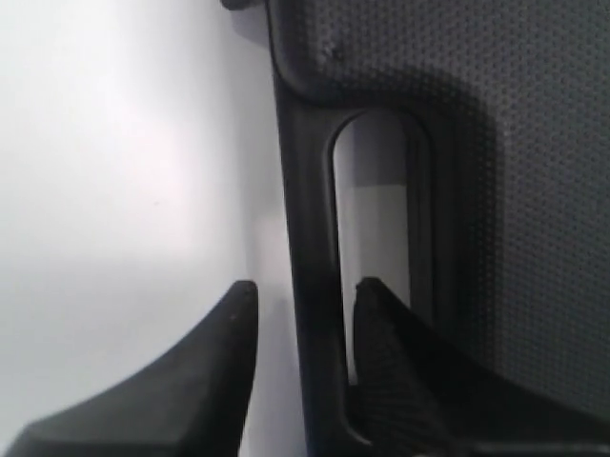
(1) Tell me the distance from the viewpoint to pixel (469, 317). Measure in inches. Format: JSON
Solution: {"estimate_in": 4.6}
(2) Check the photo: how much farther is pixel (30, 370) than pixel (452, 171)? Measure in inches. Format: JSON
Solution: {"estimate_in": 2.4}
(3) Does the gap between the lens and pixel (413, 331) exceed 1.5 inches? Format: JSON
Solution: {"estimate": true}
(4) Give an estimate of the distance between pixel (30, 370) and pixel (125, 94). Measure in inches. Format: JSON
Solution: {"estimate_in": 4.2}
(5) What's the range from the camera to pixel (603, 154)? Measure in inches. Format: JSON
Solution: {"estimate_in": 4.1}
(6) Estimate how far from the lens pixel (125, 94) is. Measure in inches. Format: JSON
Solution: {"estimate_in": 5.9}
